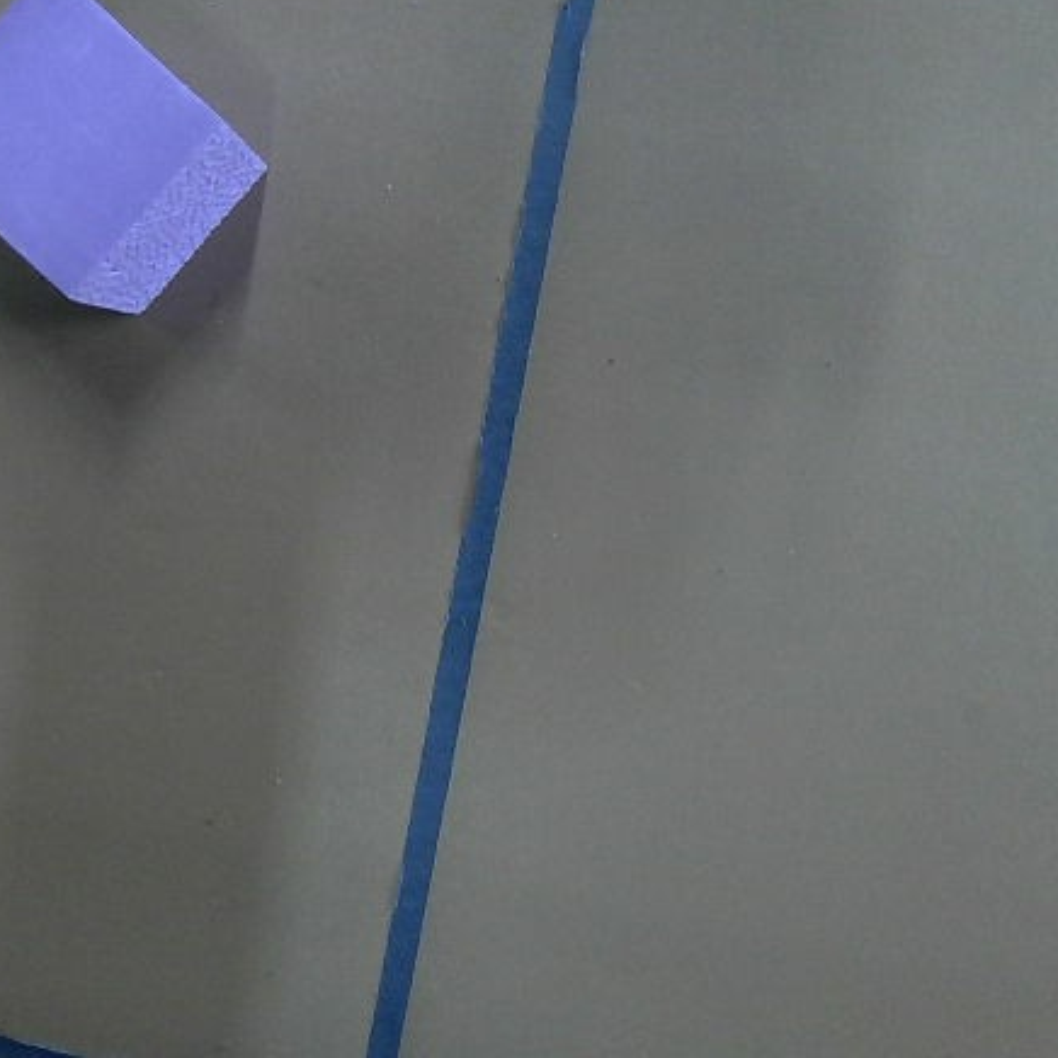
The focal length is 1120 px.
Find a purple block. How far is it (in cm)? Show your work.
Position in the image: (78, 124)
Endpoints: (1, 239), (164, 63)
Size in the image = √((164 - 1)² + (239 - 63)²) = 240 px
Physical size ≈ 6.0 cm
Distance = focal length · physical size / size in the image = 1120 · 6.0 / 240 = 28.0 cm
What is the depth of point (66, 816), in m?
0.353
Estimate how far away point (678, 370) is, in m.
0.338
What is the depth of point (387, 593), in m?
0.345
